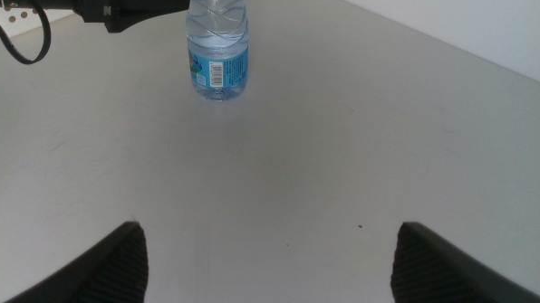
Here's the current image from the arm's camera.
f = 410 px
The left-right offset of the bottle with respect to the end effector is 0.039 m to the left.
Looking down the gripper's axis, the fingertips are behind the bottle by 0.316 m.
